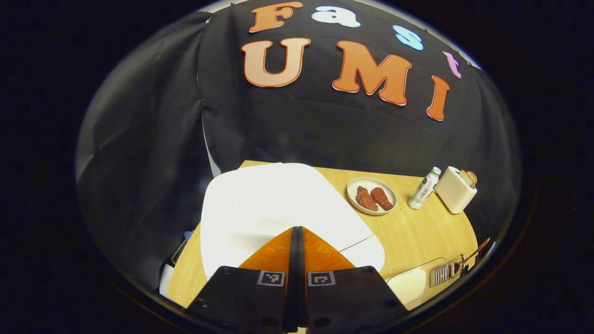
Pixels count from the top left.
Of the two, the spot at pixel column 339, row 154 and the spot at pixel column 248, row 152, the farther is the spot at pixel column 248, row 152.
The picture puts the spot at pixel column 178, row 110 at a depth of 50.3 cm.
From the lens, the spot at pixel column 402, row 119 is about 53.3 cm away.
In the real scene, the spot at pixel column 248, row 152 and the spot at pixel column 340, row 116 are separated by 54.6 cm, point to point.
